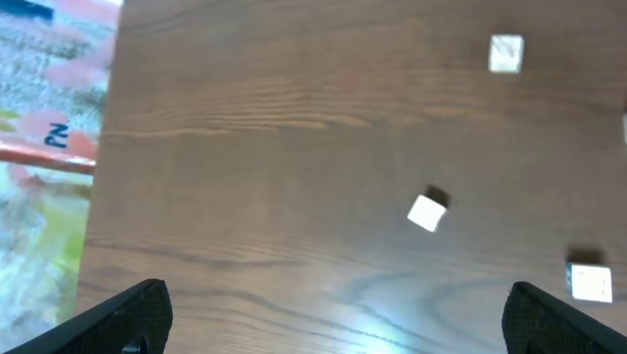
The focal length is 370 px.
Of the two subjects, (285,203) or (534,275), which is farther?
(285,203)

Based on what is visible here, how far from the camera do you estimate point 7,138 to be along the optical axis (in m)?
0.822

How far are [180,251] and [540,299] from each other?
1.826 ft

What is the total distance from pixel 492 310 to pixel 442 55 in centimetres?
30.3

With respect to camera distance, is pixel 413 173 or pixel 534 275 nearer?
pixel 534 275

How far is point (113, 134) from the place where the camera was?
66.7 centimetres

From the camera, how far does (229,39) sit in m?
0.589

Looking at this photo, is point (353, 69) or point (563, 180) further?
point (353, 69)

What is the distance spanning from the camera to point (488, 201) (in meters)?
0.398

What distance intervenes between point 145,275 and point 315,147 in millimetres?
344

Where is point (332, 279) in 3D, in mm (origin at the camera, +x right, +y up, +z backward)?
(25, -129, -461)

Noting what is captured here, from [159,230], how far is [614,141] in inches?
24.13

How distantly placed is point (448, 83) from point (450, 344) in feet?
0.989

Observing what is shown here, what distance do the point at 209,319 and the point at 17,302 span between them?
59.7cm

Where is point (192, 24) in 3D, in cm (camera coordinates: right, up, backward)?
(-20.7, 26.1, -62.8)

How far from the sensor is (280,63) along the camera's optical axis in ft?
1.774

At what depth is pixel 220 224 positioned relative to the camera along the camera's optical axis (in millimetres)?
543

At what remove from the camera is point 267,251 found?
1.656 feet

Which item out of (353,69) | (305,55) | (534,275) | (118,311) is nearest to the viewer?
(118,311)

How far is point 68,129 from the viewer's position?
92.3cm

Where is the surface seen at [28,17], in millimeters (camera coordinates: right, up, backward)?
(-642, 360, -844)

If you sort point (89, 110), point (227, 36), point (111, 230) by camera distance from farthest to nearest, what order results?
1. point (89, 110)
2. point (111, 230)
3. point (227, 36)

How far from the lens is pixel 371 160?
0.462 m
